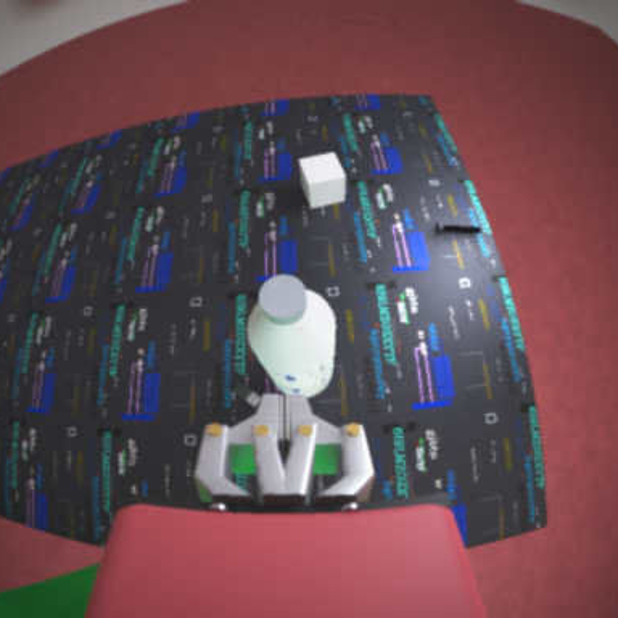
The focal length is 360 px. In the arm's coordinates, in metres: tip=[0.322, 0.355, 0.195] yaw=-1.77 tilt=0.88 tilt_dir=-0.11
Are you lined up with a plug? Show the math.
Plug: at (247, 393)
Spot straight below the gripper: (310, 440)
Gap right in the image ≈ -0.066 m
Gap up in the image ≈ 0.051 m
Image right, in the arm's axes = (cos(yaw), sin(yaw)) = (cos(-1.77), sin(-1.77)) = (-0.198, -0.980)
Image up, in the arm's axes = (-sin(yaw), cos(yaw)) = (0.980, -0.198)
Move = gap right × image right + gap up × image up = -0.066 × (-0.198, -0.980) + 0.051 × (0.980, -0.198) = (0.063, 0.055) m
Target = tip + move = (0.322, 0.355) + (0.063, 0.055) = (0.385, 0.410) m
Distance to move = √(0.063² + 0.055²) = 0.084 m
Lined up (within 0.02 m)? 0.084 ≥ 0.02, so no
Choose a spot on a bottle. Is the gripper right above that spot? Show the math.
Bottle: at (293, 338)
Spot straight below the gripper: (310, 440)
Gap right in the image ≈ -0.004 m
Gap up in the image ≈ 0.061 m
Image right, in the arm's axes = (cos(yaw), sin(yaw)) = (cos(-1.77), sin(-1.77)) = (-0.198, -0.980)
Image up, in the arm's axes = (-sin(yaw), cos(yaw)) = (0.980, -0.198)
Move = gap right × image right + gap up × image up = -0.004 × (-0.198, -0.980) + 0.061 × (0.980, -0.198) = (0.061, -0.008) m
Target = tip + move = (0.322, 0.355) + (0.061, -0.008) = (0.383, 0.347) m
Distance to move = √(0.061² + (-0.008)²) = 0.062 m
Lined up (within 0.02 m)? 0.062 ≥ 0.02, so no
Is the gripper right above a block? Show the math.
Block: at (322, 179)
Spot straight below the gripper: (310, 440)
Gap right in the image ≈ 0.027 m
Gap up in the image ≈ 0.305 m
Image right, in the arm's axes = (cos(yaw), sin(yaw)) = (cos(-1.77), sin(-1.77)) = (-0.198, -0.980)
Image up, in the arm's axes = (-sin(yaw), cos(yaw)) = (0.980, -0.198)
Move = gap right × image right + gap up × image up = 0.027 × (-0.198, -0.980) + 0.305 × (0.980, -0.198) = (0.294, -0.087) m
Target = tip + move = (0.322, 0.355) + (0.294, -0.087) = (0.616, 0.268) m
Distance to move = √(0.294² + (-0.087)²) = 0.307 m
Lined up (within 0.02 m)? 0.307 ≥ 0.02, so no
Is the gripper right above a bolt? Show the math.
Bolt: at (456, 229)
Spot straight below the gripper: (310, 440)
Gap right in the image ≈ 0.201 m
Gap up in the image ≈ 0.249 m
Image right, in the arm's axes = (cos(yaw), sin(yaw)) = (cos(-1.77), sin(-1.77)) = (-0.198, -0.980)
Image up, in the arm's axes = (-sin(yaw), cos(yaw)) = (0.980, -0.198)
Move = gap right × image right + gap up × image up = 0.201 × (-0.198, -0.980) + 0.249 × (0.980, -0.198) = (0.204, -0.246) m
Target = tip + move = (0.322, 0.355) + (0.204, -0.246) = (0.526, 0.109) m
Distance to move = √(0.204² + (-0.246)²) = 0.320 m
Lined up (within 0.02 m)? 0.320 ≥ 0.02, so no
